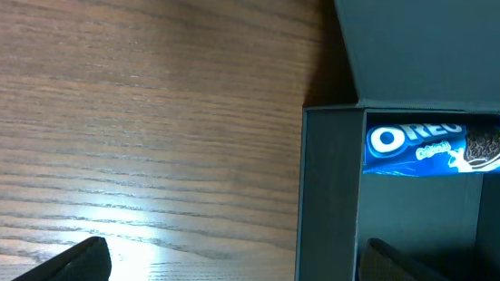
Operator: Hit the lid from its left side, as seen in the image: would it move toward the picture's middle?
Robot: no
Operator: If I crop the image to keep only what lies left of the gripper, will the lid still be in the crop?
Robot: no
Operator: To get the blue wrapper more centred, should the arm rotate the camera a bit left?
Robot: no
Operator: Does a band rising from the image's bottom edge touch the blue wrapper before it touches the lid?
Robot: yes
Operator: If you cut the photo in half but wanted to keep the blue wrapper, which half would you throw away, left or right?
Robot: left
